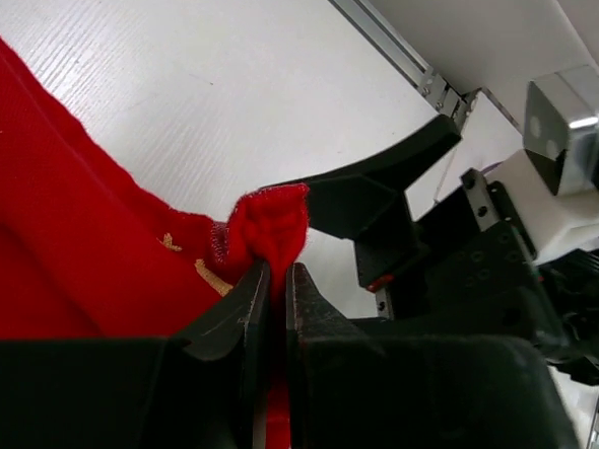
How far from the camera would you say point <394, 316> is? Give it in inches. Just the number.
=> 9.0
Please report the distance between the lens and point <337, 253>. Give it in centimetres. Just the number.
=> 44.8
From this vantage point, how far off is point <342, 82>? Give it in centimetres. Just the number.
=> 46.7
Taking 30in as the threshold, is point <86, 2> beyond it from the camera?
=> No.
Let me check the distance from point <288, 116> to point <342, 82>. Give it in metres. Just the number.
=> 0.089
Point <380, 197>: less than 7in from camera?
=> No.
